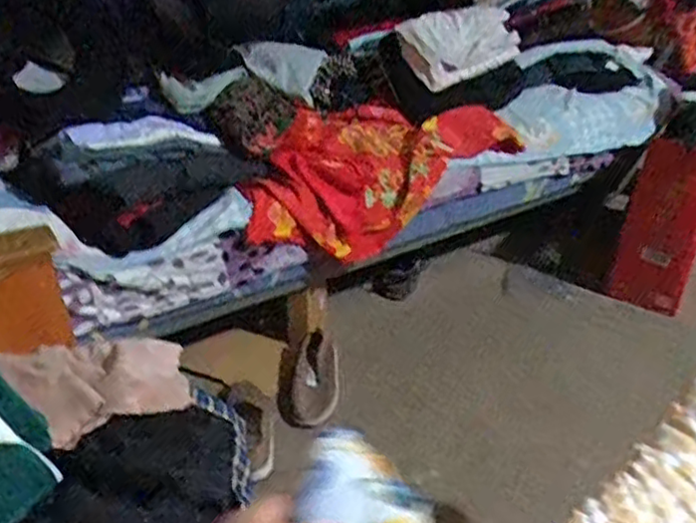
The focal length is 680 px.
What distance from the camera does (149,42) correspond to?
1.189m

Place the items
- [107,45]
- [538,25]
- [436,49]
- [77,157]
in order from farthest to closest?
[538,25]
[436,49]
[107,45]
[77,157]

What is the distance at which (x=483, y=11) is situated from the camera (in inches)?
56.45

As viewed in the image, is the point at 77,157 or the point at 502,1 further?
the point at 502,1

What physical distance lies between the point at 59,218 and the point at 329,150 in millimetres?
495

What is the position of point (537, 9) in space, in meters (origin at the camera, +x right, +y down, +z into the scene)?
(0.477, -0.635, 1.707)

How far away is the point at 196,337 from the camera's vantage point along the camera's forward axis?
4.434 feet

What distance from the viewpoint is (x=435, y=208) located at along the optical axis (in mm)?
1407

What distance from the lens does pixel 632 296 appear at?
6.485 feet

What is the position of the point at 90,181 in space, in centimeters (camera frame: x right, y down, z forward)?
(-39.1, -12.1, 102.4)

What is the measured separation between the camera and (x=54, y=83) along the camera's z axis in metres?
1.139

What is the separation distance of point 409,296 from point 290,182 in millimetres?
534

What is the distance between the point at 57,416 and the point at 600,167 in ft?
4.422

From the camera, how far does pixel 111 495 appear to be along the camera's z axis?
2.089 feet

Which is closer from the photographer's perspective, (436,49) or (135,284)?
(135,284)

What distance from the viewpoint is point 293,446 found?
1.246 metres

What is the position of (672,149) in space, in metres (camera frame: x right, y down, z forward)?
(0.802, -0.275, 1.676)

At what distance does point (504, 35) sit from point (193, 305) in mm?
847

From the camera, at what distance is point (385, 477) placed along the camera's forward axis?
41.6cm

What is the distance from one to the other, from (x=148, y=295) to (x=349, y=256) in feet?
1.238

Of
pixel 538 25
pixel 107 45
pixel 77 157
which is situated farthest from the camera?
pixel 538 25

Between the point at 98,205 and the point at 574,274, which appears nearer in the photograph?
the point at 98,205

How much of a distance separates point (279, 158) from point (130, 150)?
273mm
